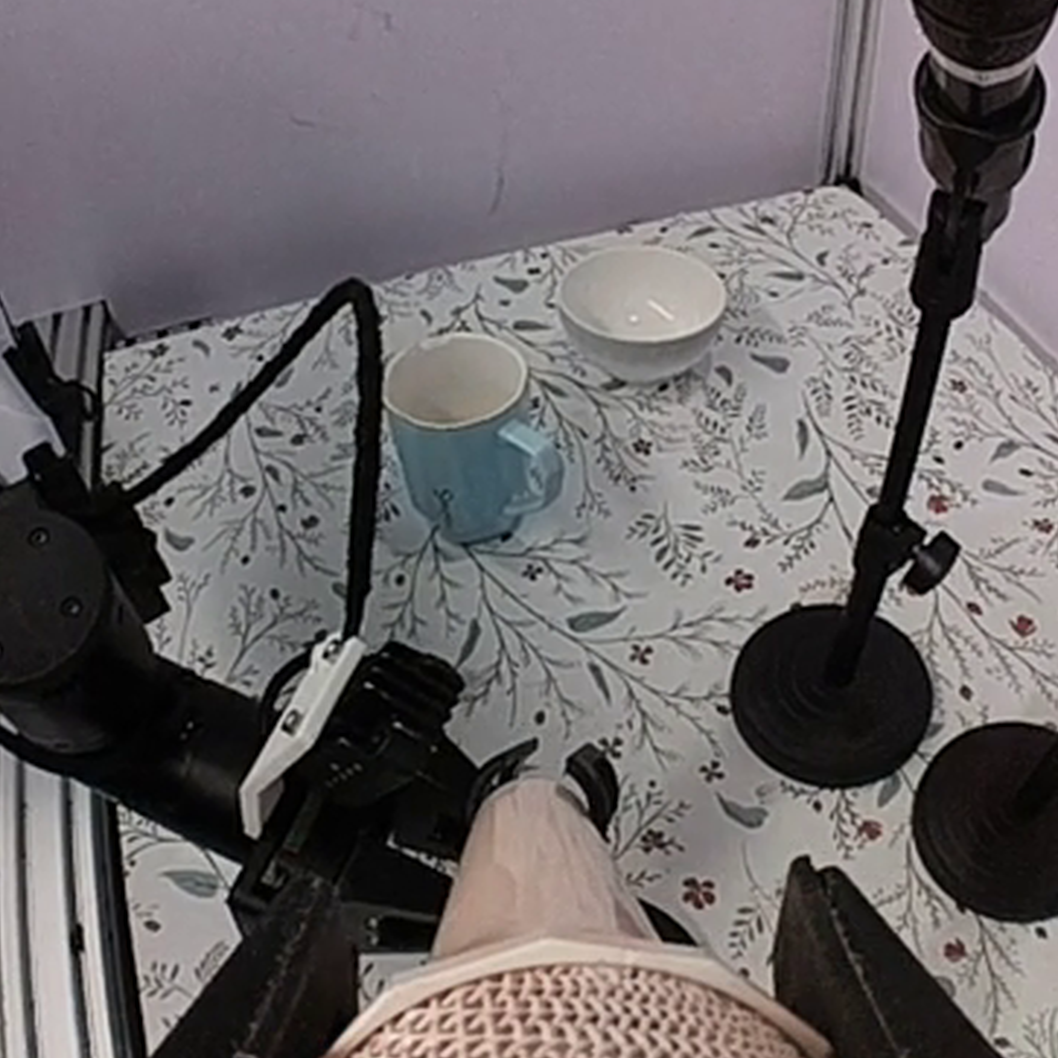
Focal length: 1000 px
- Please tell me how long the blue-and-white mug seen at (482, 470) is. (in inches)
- I make the blue-and-white mug seen at (482, 470) about 4.8 in.
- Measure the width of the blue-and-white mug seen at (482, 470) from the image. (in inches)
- About 2.9 in.
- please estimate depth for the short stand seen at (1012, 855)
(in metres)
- Depth: 0.418 m.
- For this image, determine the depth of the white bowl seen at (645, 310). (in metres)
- The white bowl seen at (645, 310) sits about 0.727 m away.
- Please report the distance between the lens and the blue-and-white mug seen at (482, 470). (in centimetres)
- 55.0 cm or so.
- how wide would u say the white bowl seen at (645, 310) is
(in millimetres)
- Around 113 mm across.
